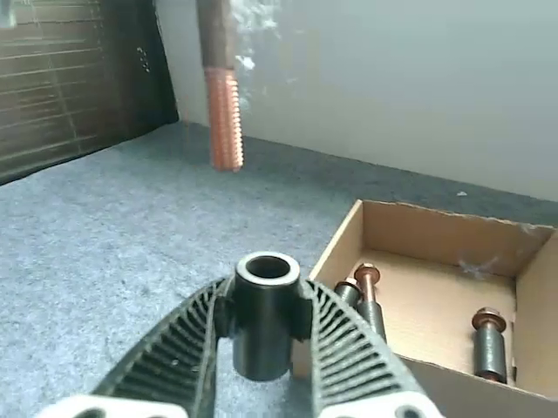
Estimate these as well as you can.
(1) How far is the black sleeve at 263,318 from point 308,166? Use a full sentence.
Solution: Measured in 3D, the distance from the black sleeve at 263,318 to point 308,166 is 43.5cm.
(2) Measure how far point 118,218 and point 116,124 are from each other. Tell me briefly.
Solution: A string stretched from point 118,218 to point 116,124 would measure 28.9cm.
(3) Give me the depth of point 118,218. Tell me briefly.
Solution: In camera coordinates, point 118,218 has a depth of 45.3cm.
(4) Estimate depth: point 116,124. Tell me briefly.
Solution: The scene depth at point 116,124 is 67.5cm.
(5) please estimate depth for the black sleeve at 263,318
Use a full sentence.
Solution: The camera is separated from the black sleeve at 263,318 by 11.2cm.
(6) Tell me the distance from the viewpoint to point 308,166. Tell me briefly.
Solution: Judging by eye, point 308,166 is 53.6cm from the camera.
